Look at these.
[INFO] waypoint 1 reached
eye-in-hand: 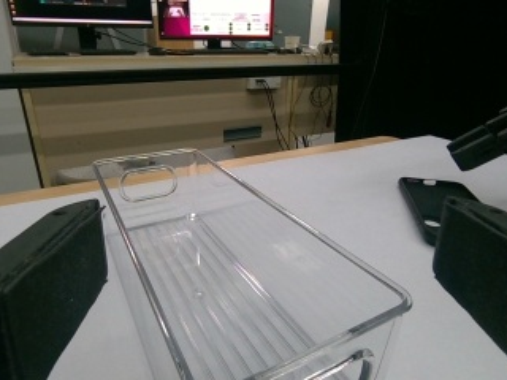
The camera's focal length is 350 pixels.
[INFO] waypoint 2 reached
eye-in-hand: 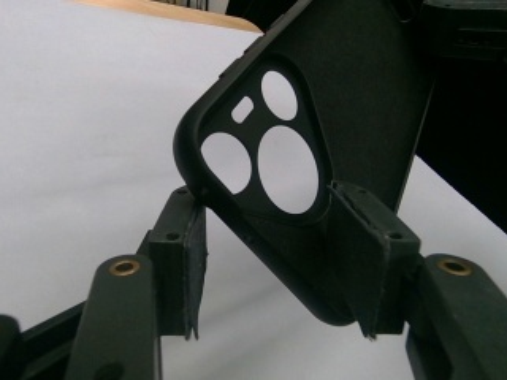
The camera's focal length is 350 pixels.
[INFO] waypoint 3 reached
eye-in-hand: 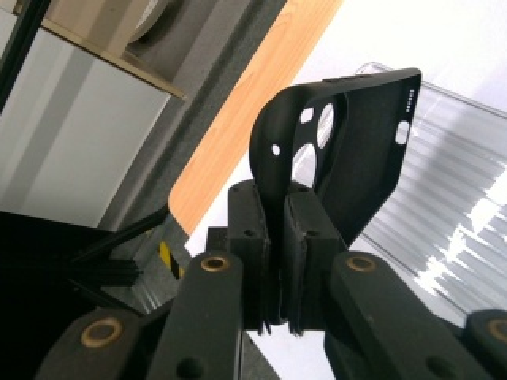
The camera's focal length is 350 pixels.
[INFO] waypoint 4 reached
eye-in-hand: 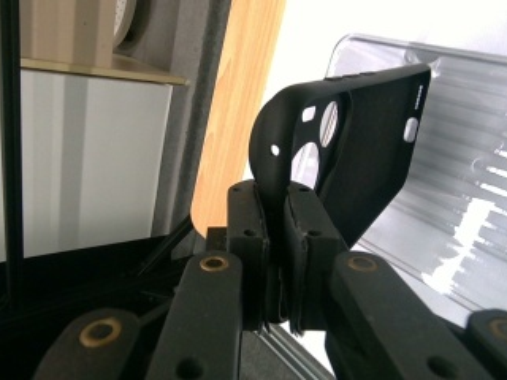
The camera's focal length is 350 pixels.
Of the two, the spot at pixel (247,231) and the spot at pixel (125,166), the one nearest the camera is the spot at pixel (247,231).
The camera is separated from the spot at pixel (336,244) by 7.8 cm.
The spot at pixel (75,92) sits 112.9 cm from the camera.
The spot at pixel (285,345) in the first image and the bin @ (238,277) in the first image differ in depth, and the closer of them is the spot at pixel (285,345) in the first image.
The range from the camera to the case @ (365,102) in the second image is 14.7 cm.
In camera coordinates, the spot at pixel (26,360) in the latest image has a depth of 101.7 cm.
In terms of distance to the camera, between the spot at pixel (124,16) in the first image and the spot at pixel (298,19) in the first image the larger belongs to the spot at pixel (298,19) in the first image.
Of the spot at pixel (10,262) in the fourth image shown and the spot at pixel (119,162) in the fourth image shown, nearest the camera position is the spot at pixel (10,262) in the fourth image shown.
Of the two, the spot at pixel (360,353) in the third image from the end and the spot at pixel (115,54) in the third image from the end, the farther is the spot at pixel (115,54) in the third image from the end.
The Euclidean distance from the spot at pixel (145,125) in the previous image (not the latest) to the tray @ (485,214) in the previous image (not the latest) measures 138.0 cm.
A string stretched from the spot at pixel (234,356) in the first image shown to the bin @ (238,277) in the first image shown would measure 7.5 cm.
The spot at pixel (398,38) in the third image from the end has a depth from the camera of 17.6 cm.
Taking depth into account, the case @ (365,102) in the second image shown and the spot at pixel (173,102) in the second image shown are 18.7 cm apart.
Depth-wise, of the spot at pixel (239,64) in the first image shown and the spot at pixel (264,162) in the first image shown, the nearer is the spot at pixel (264,162) in the first image shown.
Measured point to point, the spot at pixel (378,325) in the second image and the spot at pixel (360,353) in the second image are 14.3 cm apart.
